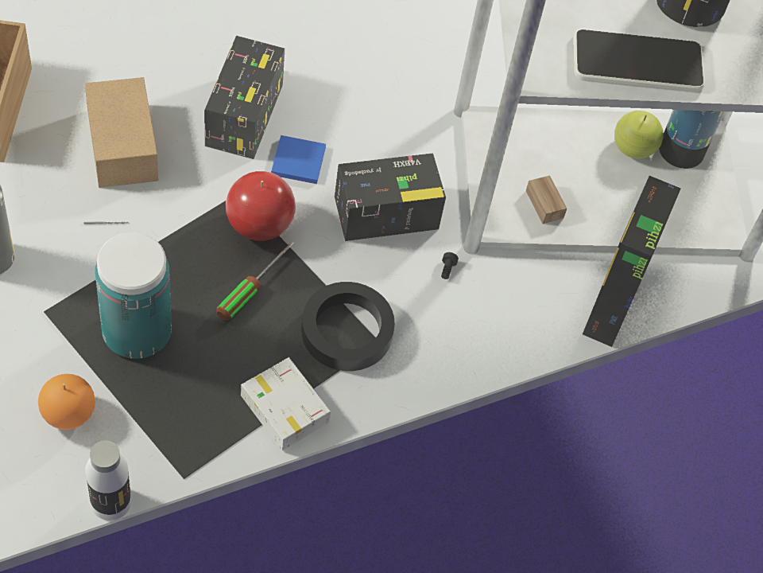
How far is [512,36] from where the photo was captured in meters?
1.649

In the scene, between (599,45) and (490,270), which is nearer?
(599,45)

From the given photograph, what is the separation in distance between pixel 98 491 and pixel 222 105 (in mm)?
526

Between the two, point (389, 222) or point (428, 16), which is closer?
point (389, 222)

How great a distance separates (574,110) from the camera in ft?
6.443

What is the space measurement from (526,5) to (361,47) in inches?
21.68

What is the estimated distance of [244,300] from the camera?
1.754 meters

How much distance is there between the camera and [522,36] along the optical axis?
1.514 metres

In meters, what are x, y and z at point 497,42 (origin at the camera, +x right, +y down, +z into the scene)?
(0.157, -0.329, 2.033)

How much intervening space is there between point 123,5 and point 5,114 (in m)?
0.270

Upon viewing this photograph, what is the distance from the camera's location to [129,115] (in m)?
1.836

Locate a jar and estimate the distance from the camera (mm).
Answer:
[133, 295], 1604 mm

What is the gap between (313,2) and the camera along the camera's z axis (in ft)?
6.690

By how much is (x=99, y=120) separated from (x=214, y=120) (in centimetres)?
13.9

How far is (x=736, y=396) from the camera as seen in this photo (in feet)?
8.793

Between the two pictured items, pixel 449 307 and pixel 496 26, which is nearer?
pixel 449 307

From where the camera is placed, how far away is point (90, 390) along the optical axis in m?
1.642

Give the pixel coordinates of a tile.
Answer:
(298, 159)

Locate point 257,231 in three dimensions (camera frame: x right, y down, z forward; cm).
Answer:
(-14.6, -6.5, 177.2)
